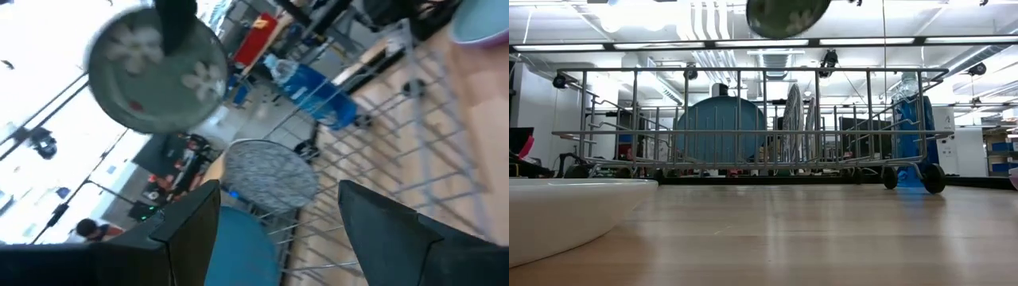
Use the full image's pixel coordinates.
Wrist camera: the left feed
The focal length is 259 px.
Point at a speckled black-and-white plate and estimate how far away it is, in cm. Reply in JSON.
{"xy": [269, 175], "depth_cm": 56.6}
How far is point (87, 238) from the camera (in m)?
2.804
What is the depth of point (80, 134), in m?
3.576
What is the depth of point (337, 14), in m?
1.057
